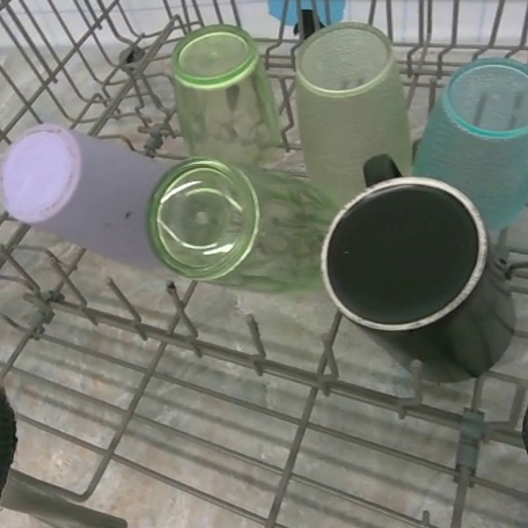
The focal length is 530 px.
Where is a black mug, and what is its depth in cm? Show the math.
Position in the image: (412, 272)
Edge pixels: (386, 345), (467, 198)
Apparent size = sqrt((467 - 386)^2 + (345 - 198)^2) = 168 px
True size: about 7.9 cm
Depth = focal length * true size / apparent size = 530 * 7.9 / 168 = 24.9 cm
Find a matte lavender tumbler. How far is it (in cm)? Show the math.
Position in the image: (79, 187)
Edge pixels: (70, 240), (110, 141)
Apparent size = sqrt((110 - 70)^2 + (240 - 141)^2) = 107 px
True size: about 6.6 cm
Depth = focal length * true size / apparent size = 530 * 6.6 / 107 = 32.7 cm
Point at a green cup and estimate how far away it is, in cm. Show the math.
Position in the image: (244, 228)
Edge pixels: (228, 284), (250, 167)
Apparent size = sqrt((250 - 228)^2 + (284 - 167)^2) = 119 px
True size: about 5.9 cm
Depth = focal length * true size / apparent size = 530 * 5.9 / 119 = 26.3 cm
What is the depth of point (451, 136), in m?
0.30
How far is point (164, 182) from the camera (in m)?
0.27
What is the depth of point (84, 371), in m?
0.40
